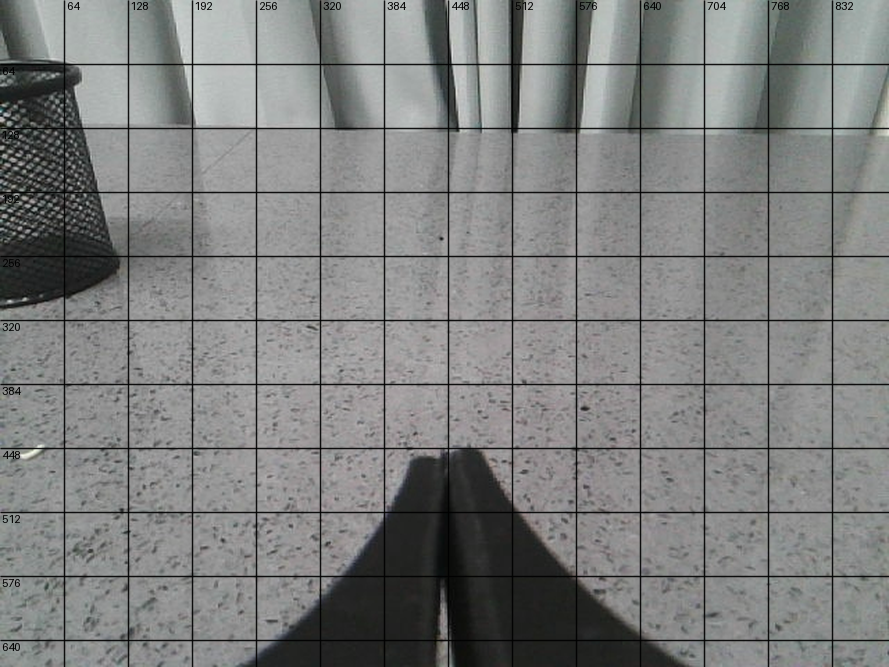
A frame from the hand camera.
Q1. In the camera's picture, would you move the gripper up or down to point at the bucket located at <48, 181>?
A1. Up.

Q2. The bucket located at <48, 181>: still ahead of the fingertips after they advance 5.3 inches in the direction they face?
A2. Yes.

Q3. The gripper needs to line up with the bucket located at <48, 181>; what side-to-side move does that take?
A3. Left 6.9 inches.

